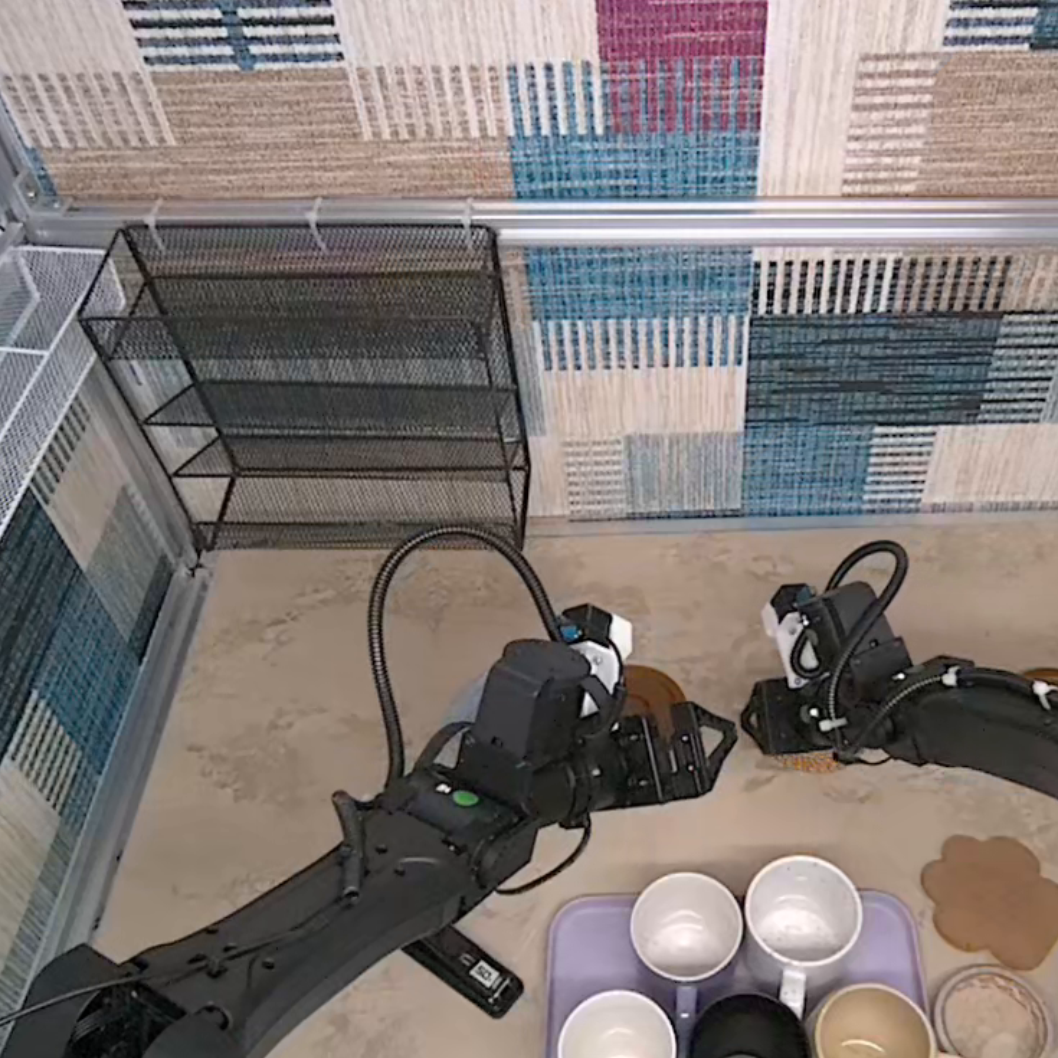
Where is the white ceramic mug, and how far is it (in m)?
(805, 916), 0.911 m
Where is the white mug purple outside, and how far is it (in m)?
(687, 929), 0.900 m
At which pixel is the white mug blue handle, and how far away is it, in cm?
(616, 1050), 84.9 cm
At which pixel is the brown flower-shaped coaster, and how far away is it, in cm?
(991, 896), 93.4 cm
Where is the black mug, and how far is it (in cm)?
(747, 1057), 84.5 cm
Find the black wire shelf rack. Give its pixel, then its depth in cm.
(303, 383), 111.3 cm
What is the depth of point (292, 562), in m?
1.218
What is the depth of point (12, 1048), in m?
0.449
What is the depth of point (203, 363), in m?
1.094
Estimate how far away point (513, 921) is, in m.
0.933
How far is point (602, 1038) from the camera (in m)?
0.800
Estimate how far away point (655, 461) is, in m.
1.200
